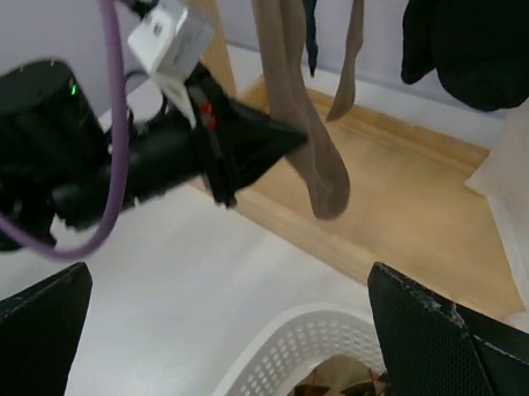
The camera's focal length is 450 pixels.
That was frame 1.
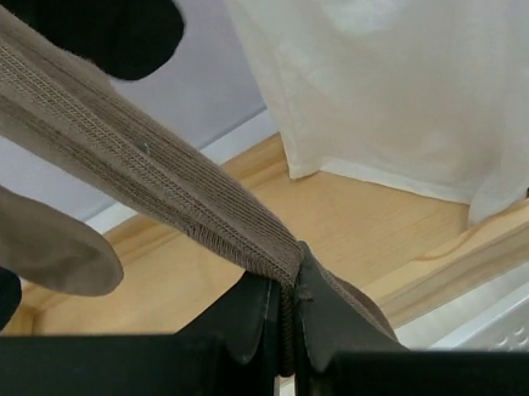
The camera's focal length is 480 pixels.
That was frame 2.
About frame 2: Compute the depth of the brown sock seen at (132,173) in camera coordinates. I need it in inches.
4.0 inches
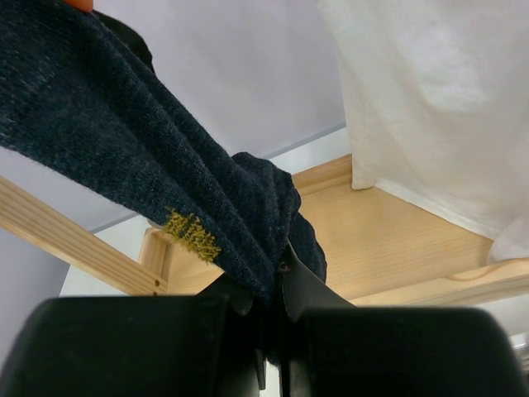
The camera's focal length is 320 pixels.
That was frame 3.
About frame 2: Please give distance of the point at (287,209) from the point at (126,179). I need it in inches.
16.0 inches
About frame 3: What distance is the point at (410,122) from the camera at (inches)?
13.1 inches
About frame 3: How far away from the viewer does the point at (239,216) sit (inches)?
3.8 inches
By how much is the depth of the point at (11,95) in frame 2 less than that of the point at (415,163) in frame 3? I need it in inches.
11.4 inches
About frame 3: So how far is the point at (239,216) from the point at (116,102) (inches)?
1.8 inches
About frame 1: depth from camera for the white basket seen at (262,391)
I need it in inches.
17.9 inches
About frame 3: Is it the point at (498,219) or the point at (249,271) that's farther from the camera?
The point at (498,219)
